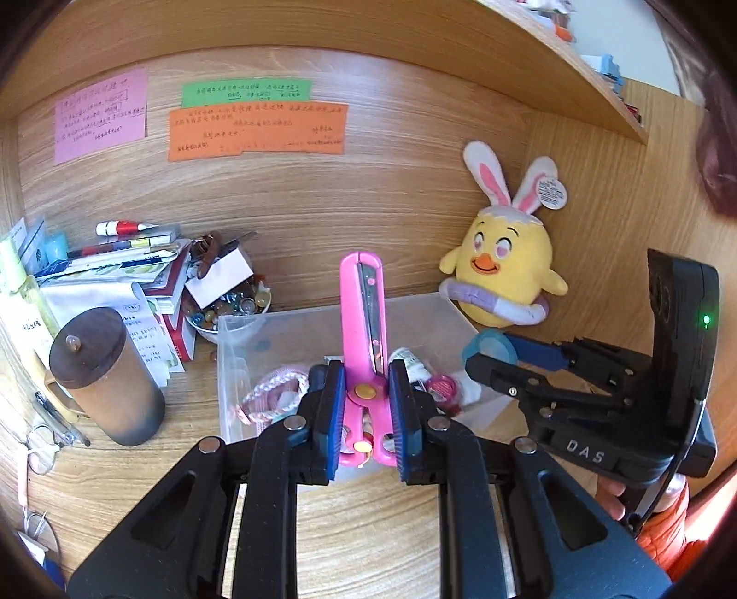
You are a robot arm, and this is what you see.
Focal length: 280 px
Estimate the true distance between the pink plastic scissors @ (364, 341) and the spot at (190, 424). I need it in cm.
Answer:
Roughly 23.0 cm.
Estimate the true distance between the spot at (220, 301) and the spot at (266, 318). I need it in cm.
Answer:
Roughly 7.1 cm.
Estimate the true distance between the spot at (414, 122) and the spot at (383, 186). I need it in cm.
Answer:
Roughly 10.0 cm.
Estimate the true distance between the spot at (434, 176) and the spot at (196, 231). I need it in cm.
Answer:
Roughly 32.8 cm.
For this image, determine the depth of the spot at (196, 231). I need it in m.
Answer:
Roughly 0.295 m.
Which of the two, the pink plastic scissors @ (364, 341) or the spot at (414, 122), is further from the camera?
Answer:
The spot at (414, 122).
